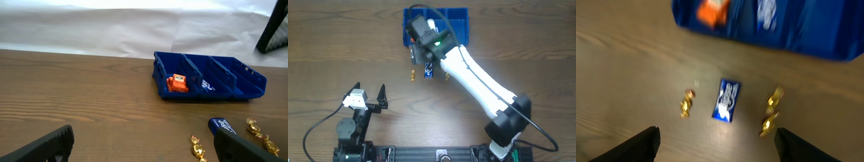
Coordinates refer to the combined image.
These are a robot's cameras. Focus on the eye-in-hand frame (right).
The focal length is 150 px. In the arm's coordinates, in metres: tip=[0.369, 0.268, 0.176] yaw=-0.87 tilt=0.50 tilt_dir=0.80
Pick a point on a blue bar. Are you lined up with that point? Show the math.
Blue bar: at (726, 101)
Going straight down, the gripper lands at: (724, 99)
Gap right in the picture: about 0.003 m
Gap up in the picture: about -0.001 m
Picture right, in the arm's axes = (cos(yaw), sin(yaw)) = (cos(-0.87), sin(-0.87)) = (0.645, -0.764)
Picture up, in the arm's axes = (-sin(yaw), cos(yaw)) = (0.764, 0.645)
Move = gap right * picture right + gap up * picture up = 0.003 * (0.645, -0.764) + (-0.001) * (0.764, 0.645) = (0.001, -0.003) m
Target = tip + move = (0.369, 0.268) + (0.001, -0.003) = (0.370, 0.265) m
Length of the move = sqrt(0.001^2 + (-0.003)^2) = 0.003 m
Lined up (within 0.02 m)? 0.003 < 0.02, so yes
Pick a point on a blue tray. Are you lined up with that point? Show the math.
Blue tray: at (810, 40)
Going straight down, the gripper lands at: (724, 99)
Gap right in the picture: about 0.156 m
Gap up in the picture: about 0.114 m
Picture right, in the arm's axes = (cos(yaw), sin(yaw)) = (cos(-0.87), sin(-0.87)) = (0.645, -0.764)
Picture up, in the arm's axes = (-sin(yaw), cos(yaw)) = (0.764, 0.645)
Move = gap right * picture right + gap up * picture up = 0.156 * (0.645, -0.764) + 0.114 * (0.764, 0.645) = (0.188, -0.046) m
Target = tip + move = (0.369, 0.268) + (0.188, -0.046) = (0.557, 0.222) m
Length of the move = sqrt(0.188^2 + (-0.046)^2) = 0.194 m
Lined up (within 0.02 m)? 0.194 >= 0.02, so no
